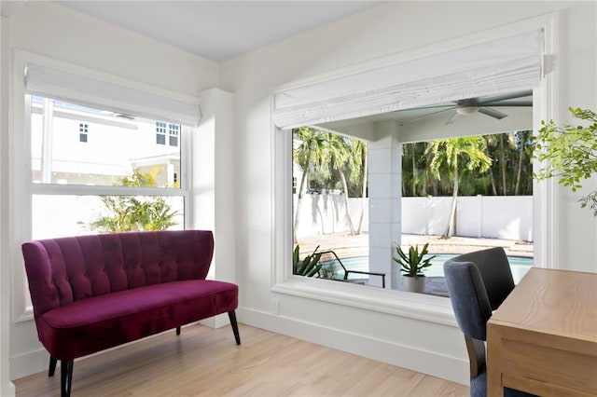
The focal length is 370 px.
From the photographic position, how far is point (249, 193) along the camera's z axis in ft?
11.3

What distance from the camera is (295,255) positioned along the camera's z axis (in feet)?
11.1

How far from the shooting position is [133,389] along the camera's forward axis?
88.1 inches

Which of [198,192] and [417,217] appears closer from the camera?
[417,217]

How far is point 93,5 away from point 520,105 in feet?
9.62

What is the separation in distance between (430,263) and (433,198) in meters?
0.48

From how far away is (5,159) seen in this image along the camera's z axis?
2.01m

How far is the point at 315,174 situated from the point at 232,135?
909mm

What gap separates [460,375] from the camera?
2.28 meters

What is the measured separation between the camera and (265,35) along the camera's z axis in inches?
122

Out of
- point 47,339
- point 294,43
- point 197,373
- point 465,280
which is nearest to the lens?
point 465,280

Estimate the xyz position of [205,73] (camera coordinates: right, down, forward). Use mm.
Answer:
(-899, -1215, 3588)

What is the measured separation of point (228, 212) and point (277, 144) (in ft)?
2.62

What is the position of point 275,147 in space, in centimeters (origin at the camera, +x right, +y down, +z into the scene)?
(-20, -45, 327)

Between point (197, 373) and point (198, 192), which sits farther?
point (198, 192)

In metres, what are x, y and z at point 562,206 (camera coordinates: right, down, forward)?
(1.42, 0.04, 1.98)

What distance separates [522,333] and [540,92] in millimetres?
1721

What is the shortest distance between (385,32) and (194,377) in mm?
2670

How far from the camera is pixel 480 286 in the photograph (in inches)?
49.1

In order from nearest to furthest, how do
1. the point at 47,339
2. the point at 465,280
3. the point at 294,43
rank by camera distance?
1. the point at 465,280
2. the point at 47,339
3. the point at 294,43

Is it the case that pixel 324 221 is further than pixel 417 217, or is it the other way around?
pixel 324 221

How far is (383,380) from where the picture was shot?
7.68 feet

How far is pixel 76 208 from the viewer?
2.78 meters
